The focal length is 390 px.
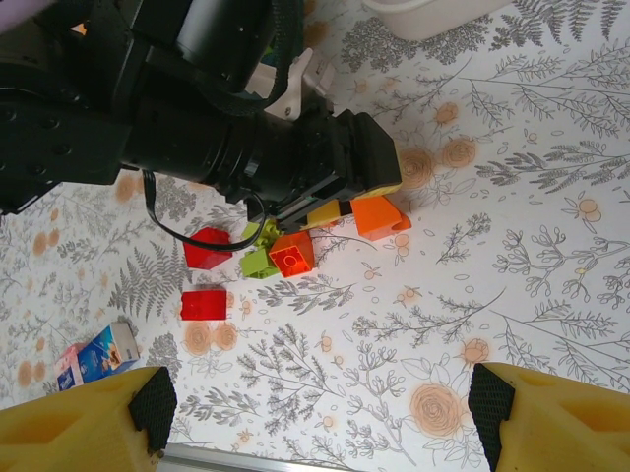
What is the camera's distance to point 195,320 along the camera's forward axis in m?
0.41

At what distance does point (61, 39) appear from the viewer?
17.8 cm

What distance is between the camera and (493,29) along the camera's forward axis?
1.083 feet

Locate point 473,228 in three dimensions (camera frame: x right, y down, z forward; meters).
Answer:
(0.126, -0.006, 0.310)

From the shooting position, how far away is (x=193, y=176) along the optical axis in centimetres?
21.9

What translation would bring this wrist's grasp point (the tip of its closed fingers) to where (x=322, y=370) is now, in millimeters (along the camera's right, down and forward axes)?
(3, 88, 259)

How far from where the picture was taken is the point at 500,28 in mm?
328

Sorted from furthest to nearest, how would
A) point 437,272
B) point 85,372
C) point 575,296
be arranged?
point 85,372
point 437,272
point 575,296

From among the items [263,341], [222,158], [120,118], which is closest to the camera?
[120,118]

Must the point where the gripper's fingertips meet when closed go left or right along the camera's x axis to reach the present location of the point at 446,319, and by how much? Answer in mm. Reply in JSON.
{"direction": "right", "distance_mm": 102}

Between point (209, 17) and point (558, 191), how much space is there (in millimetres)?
266

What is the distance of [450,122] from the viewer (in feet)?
1.10

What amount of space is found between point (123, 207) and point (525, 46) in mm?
508

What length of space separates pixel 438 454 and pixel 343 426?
8.1cm

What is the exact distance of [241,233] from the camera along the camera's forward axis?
424 mm

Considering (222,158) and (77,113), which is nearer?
(77,113)

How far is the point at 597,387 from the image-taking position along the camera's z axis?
0.243ft

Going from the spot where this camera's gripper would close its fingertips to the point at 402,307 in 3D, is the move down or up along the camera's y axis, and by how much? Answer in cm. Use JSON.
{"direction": "down", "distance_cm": 2.5}

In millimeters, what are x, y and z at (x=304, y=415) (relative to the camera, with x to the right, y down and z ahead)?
(-12, 166, 352)

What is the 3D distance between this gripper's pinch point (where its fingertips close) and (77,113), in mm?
140

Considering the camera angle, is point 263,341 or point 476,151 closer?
point 476,151

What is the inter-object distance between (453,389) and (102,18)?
324mm

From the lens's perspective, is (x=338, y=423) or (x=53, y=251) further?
(x=53, y=251)

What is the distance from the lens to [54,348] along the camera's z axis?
556 mm

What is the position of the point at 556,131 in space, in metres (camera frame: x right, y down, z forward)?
(0.184, -0.081, 0.293)

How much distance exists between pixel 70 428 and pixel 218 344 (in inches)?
14.38

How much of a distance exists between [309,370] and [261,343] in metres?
0.06
